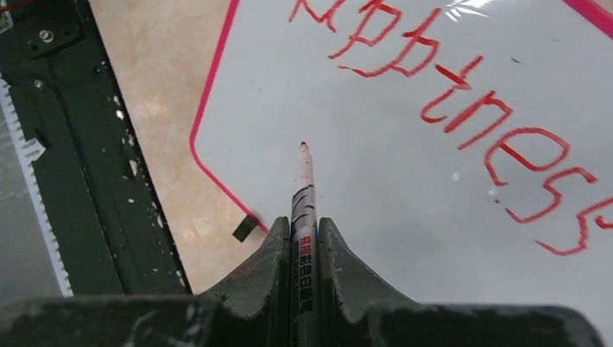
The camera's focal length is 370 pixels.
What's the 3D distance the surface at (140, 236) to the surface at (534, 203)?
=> 36.3 centimeters
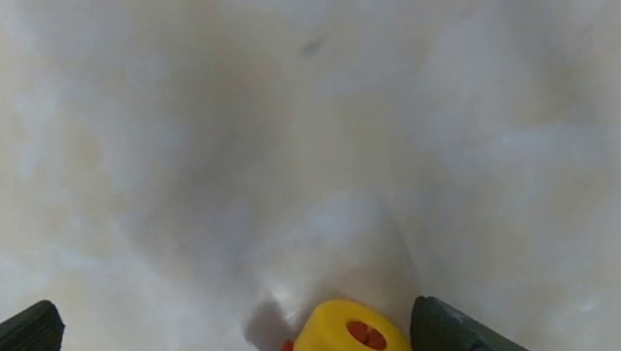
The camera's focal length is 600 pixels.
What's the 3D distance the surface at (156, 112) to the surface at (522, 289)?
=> 10.0 centimeters
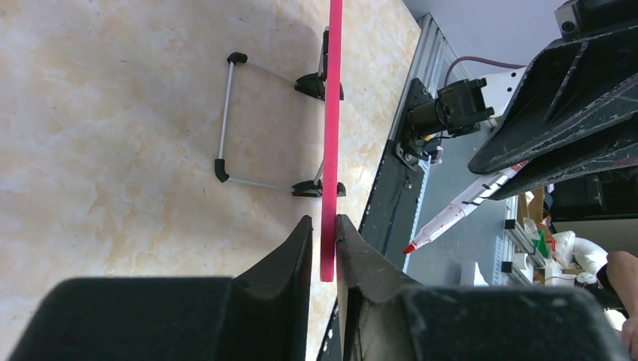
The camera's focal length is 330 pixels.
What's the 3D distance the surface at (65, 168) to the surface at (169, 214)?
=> 9.1 centimeters
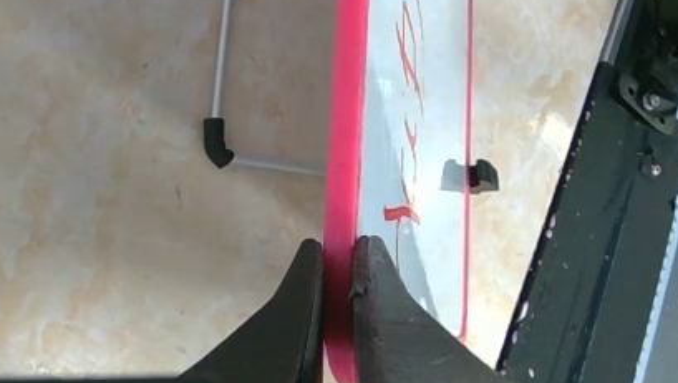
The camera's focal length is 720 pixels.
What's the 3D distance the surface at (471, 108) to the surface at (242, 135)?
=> 16.3 centimeters
